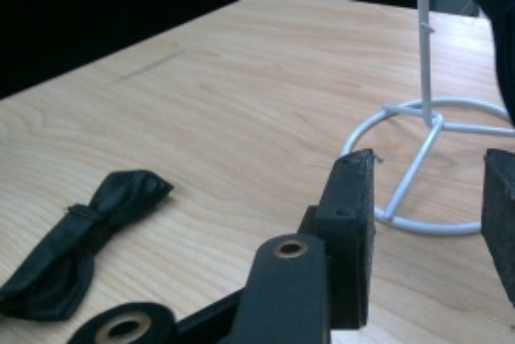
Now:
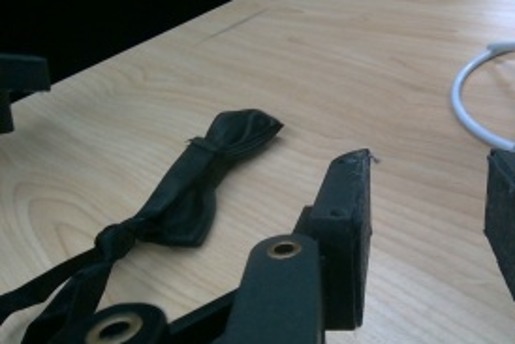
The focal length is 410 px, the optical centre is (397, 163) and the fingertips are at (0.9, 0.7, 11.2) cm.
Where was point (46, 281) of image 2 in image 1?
out of view
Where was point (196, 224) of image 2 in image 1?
[64, 298]
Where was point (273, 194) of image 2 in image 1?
[153, 261]
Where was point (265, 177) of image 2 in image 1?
[149, 242]
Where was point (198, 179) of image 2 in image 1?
[74, 247]
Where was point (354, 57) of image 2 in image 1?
[260, 110]
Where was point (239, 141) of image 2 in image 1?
[125, 205]
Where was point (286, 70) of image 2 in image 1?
[191, 121]
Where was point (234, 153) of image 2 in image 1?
[119, 217]
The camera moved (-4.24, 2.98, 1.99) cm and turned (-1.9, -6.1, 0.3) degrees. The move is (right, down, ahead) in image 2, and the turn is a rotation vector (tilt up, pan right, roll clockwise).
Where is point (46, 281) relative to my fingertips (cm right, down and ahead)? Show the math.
Same point in image 1: out of view, so can't triangulate
Depth ≈ 17.4 cm
Right of the camera ≈ -15.1 cm
Down from the camera ≈ 5.1 cm
From the fingertips = (right, down, depth) − fingertips = (-15.1, 5.1, 17.4) − (0.9, 0.7, 11.2) = (-16.0, 4.4, 6.2) cm
Is that point where the fingertips would close? no
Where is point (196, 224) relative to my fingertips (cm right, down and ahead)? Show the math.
Same point in image 1: (64, 298)
Lens distortion: small
With the camera's turn undone = (64, 298) rotated by (1.9, 6.1, -0.3) degrees = (134, 275)
Shift in x = 134 − 196 = -62 px
Pixels from centre = 134 − 397 = -263 px
Depth = (focal length × move right − pixels from centre × move ahead) / shift = (410 × (-4.24) − (-263) × 1.99) / (-62) = (-1738.4 − (-523.37)) / (-62) = -1215.03 / (-62) = 19.6 cm
Right of the camera = (x − centre x) × depth / focal length = (196 − 397) × 19.6 / 410 = -9.6 cm
Down from the camera = (y − centre y) × depth / focal length = (224 − 163) × 19.6 / 410 = 2.9 cm
From the fingertips = (right, down, depth) − fingertips = (-9.6, 2.9, 19.6) − (0.9, 0.7, 11.2) = (-10.5, 2.2, 8.4) cm
Is that point where the fingertips would close? no
